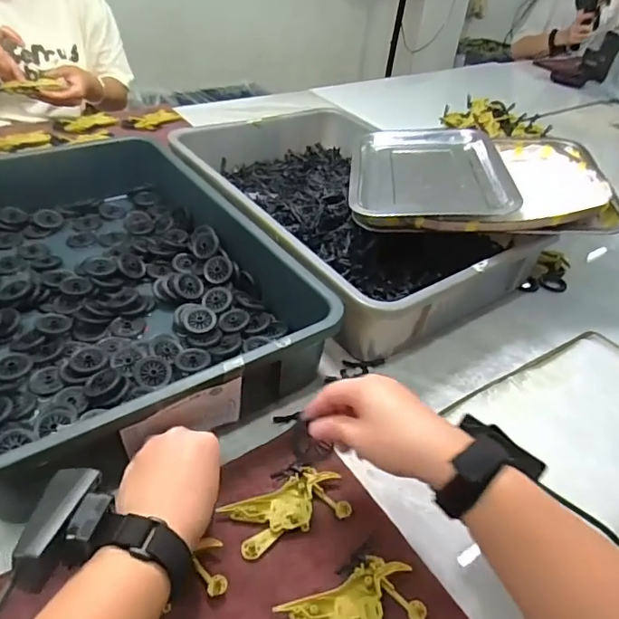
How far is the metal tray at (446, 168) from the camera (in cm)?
72.1
